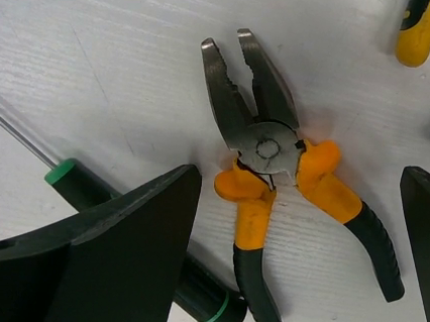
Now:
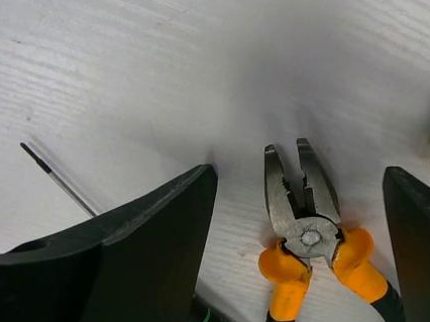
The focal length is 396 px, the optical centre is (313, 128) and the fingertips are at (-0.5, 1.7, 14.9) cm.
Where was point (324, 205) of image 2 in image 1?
[278, 108]
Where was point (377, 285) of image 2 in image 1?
[349, 202]
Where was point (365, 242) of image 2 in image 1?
[331, 152]
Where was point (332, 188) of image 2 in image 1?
[288, 91]
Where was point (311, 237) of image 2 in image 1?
[268, 148]
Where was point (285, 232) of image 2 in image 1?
[237, 144]
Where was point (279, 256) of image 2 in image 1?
[236, 175]
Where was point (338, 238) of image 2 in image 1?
[299, 148]
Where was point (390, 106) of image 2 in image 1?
out of view
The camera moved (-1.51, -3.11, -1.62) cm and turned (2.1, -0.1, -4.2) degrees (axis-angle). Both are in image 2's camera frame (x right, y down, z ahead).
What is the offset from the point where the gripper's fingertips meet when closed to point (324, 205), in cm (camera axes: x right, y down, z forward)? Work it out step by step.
Match in image 1: (278, 108)
Lens distortion: small
Without the rotation = (278, 108) rotated by (-2.1, 0.1, 4.2) degrees = (280, 120)
Shift in y = 120 - 205 = -85 px
Pixels from centre = 120 - 128 = -8 px
Depth = (focal length * move down - pixels from centre * move ahead) / shift = (396 * (-3.11) - (-8) * (-1.62)) / (-85) = (-1231.56 - 12.96) / (-85) = -1244.52 / (-85) = 14.6 cm
Right of the camera = (x - centre x) * depth / focal length = (324 - 313) * 14.6 / 396 = 0.4 cm
Down from the camera = (y - centre y) * depth / focal length = (205 - 128) * 14.6 / 396 = 2.8 cm
Offset = (right, down, depth) - fingertips = (0.4, 2.8, 14.6) - (-0.5, 1.7, 14.9) = (0.9, 1.1, -0.3) cm
Between the fingers? yes
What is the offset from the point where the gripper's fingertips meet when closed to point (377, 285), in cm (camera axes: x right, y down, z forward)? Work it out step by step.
Match in image 1: (349, 202)
Lens distortion: small
Without the rotation = (349, 202) rotated by (-2.1, 0.1, 4.2) degrees = (344, 220)
Shift in y = 220 - 285 = -65 px
Pixels from centre = 220 - 128 = 92 px
Depth = (focal length * move down - pixels from centre * move ahead) / shift = (396 * (-3.11) - 92 * (-1.62)) / (-65) = (-1231.56 - (-149.04)) / (-65) = -1082.52 / (-65) = 16.7 cm
Right of the camera = (x - centre x) * depth / focal length = (377 - 313) * 16.7 / 396 = 2.7 cm
Down from the camera = (y - centre y) * depth / focal length = (285 - 128) * 16.7 / 396 = 6.6 cm
Offset = (right, down, depth) - fingertips = (2.7, 6.6, 16.7) - (-0.5, 1.7, 14.9) = (3.2, 4.9, 1.8) cm
Between the fingers? no
